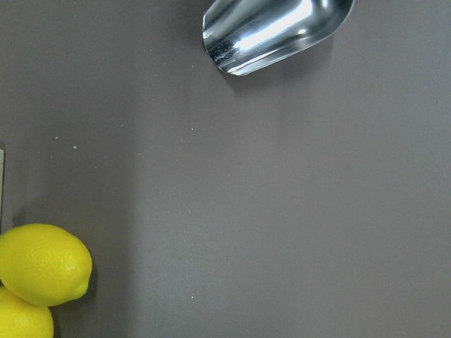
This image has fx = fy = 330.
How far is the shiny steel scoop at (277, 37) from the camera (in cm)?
31.4
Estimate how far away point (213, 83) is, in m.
0.335
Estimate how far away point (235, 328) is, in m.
0.364
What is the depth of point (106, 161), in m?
0.334
